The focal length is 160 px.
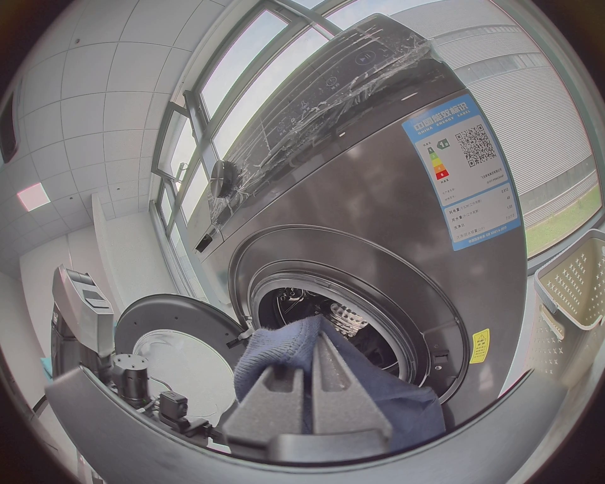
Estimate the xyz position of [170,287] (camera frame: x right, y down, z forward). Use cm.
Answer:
(-288.7, 101.1, 287.5)

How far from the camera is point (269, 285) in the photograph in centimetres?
25.4

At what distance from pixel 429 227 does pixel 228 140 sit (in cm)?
175.1

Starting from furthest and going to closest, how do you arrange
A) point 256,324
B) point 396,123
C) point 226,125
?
point 226,125 → point 256,324 → point 396,123

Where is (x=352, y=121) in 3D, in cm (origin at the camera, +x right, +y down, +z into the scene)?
(4.2, -10.0, 11.5)

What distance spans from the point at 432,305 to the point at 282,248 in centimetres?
18.6

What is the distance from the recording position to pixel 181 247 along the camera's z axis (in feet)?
9.068

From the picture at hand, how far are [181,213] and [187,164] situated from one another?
3.085 ft

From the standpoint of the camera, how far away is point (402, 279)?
0.139 meters

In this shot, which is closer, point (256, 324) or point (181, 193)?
point (256, 324)

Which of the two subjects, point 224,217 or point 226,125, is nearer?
point 224,217

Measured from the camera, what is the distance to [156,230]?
293.8 centimetres

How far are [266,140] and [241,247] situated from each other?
17.1 cm

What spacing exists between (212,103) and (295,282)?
2.134 m

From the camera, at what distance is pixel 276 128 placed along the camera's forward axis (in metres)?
0.154

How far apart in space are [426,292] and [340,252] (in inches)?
3.74

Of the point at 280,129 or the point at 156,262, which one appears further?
the point at 156,262

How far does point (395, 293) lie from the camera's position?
14.9cm

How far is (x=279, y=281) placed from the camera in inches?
9.25

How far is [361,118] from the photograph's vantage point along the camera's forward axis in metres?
0.110

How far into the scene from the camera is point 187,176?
6.041 feet

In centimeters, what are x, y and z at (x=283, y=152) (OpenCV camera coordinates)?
(-2.0, -9.1, 15.6)

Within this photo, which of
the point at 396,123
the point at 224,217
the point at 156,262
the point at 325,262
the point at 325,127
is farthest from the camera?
the point at 156,262
